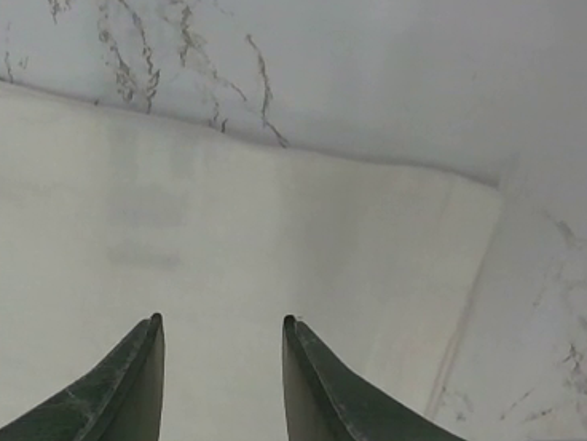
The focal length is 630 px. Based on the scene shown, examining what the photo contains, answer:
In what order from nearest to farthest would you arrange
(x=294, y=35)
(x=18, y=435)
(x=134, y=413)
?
(x=18, y=435) < (x=134, y=413) < (x=294, y=35)

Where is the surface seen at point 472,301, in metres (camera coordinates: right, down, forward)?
(0.061, 0.028, 0.221)

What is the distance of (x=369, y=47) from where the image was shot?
0.690ft

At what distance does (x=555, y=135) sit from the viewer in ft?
0.701

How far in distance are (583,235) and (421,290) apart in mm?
55

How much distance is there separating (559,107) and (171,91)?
127 millimetres

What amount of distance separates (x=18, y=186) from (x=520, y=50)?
0.177 m

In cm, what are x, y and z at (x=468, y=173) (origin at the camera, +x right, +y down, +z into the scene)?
(5.8, -1.5, 21.5)

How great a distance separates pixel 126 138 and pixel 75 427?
0.147 meters

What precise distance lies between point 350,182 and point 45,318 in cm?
12.2

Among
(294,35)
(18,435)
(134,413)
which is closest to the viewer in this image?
(18,435)

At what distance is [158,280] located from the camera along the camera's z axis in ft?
0.725

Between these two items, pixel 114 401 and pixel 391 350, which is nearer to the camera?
pixel 114 401

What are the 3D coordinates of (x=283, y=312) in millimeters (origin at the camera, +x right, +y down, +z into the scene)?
(-4, 33, 222)

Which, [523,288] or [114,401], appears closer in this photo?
[114,401]

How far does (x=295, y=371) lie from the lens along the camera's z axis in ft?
0.400

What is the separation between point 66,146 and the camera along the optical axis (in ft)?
0.704

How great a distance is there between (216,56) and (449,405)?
147 mm

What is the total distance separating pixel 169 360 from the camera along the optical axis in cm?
22.5

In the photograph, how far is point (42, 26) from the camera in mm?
210

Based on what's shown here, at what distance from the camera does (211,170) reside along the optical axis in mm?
216

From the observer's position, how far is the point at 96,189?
0.711 ft

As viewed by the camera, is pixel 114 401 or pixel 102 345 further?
pixel 102 345
